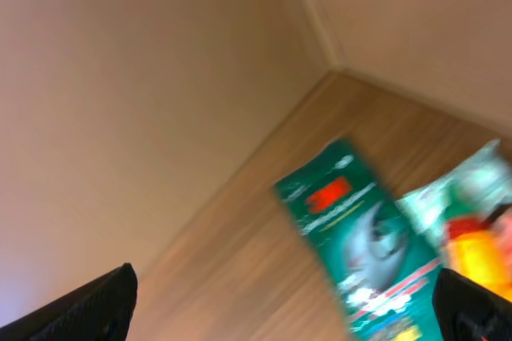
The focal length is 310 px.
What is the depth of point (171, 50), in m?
0.418
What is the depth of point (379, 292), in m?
0.359
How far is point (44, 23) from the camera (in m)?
0.330
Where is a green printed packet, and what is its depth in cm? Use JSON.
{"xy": [379, 259], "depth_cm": 37.7}
